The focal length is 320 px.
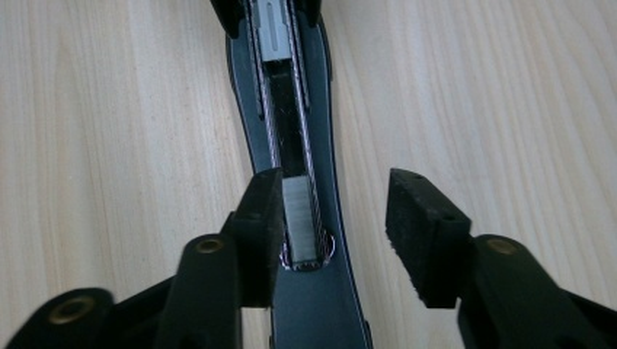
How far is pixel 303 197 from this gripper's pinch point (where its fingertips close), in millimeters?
20

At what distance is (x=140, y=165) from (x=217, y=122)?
1.88 inches

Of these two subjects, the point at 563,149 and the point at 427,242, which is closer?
the point at 427,242

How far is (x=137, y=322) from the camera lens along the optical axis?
6.1 centimetres

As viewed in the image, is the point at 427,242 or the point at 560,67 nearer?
the point at 427,242

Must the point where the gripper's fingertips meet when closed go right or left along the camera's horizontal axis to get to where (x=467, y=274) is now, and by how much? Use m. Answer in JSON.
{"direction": "right", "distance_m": 0.026}

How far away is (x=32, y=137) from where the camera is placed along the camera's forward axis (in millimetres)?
173

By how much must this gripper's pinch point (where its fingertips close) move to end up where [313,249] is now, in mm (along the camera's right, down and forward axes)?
(-7, 24, 15)

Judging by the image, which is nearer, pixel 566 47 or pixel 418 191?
pixel 418 191

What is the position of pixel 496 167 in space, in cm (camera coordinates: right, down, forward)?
(10.3, -0.3, 17.2)

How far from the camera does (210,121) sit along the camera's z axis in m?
0.173

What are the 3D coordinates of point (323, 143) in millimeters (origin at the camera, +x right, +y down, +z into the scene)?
(8, -15, 153)

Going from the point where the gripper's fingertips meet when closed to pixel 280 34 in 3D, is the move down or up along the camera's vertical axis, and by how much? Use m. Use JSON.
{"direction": "up", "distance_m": 0.066}

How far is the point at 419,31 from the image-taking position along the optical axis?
6.93 inches

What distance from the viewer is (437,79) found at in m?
0.174

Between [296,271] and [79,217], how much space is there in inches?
4.79

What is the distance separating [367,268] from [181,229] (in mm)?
102

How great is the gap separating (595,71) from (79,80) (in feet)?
0.942

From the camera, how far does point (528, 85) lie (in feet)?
0.572

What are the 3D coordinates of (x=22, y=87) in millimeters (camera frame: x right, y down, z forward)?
(-158, -48, 174)

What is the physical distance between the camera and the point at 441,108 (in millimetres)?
173

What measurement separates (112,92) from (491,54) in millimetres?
211

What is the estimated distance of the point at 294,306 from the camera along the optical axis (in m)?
0.152

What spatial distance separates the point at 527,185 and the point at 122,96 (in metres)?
0.227

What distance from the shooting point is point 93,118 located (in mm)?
173
